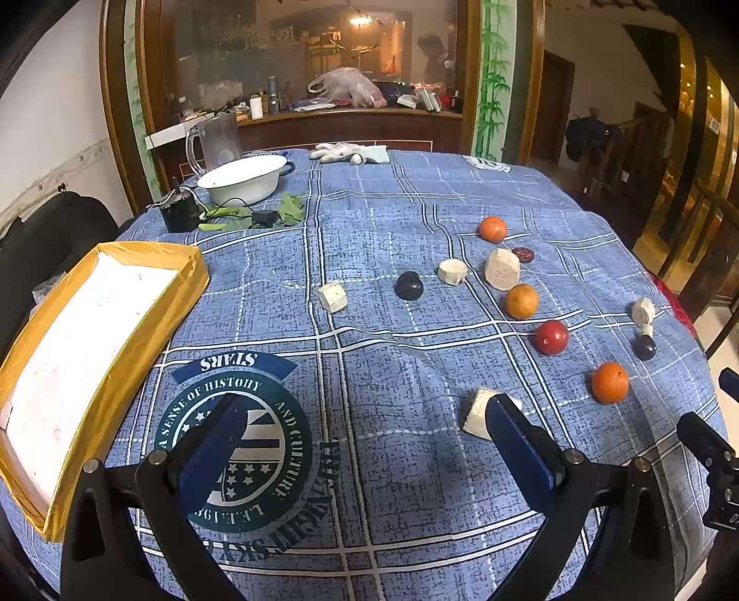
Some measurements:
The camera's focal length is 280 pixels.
How far is the point at (419,498) from the point at (360,553)? Give it in inches. Roughly is fine. Tell me briefly.
That's roughly 2 in.
how far away is the point at (488,207) from the camera in this shot
Give it in inches. Roughly is fine. Tell me briefly.
It's about 15 in away.
Am I right that the point at (360,553) is closer to the camera than the point at (495,274), or not? Reply YES or NO.
YES
How far does the camera sit from the point at (419,498)? Give it in inches. Roughly is fine. Tell me briefly.
Depth: 5 in.
How far back from the lens is the point at (538,277)? Give it in inches. Roughly is fine. Tell me briefly.
Around 11 in.
Which has more distance from the camera: the point at (413,279) or the point at (320,209)? Tell me briefly.
The point at (320,209), I'd say.
need distance the point at (495,274) to the point at (320,209)
Give it in inches. Roughly is fine. Tell me briefly.
Close to 10 in.
